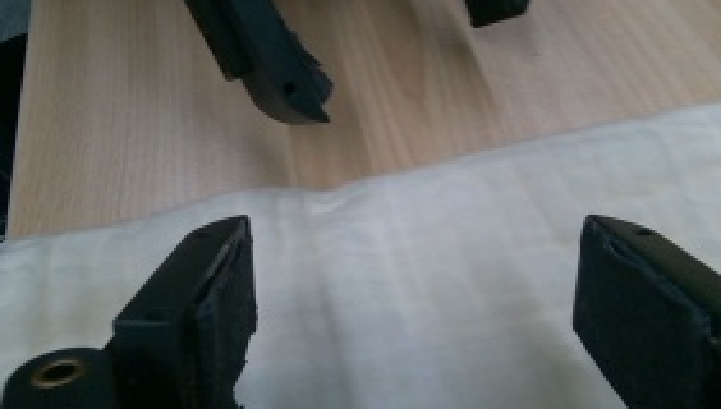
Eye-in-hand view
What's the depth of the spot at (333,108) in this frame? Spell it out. Sixteen centimetres
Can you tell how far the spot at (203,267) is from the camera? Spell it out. Eight centimetres
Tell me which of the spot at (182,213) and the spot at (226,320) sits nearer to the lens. The spot at (226,320)
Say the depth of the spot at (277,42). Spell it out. Twelve centimetres
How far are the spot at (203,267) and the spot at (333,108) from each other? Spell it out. Ten centimetres
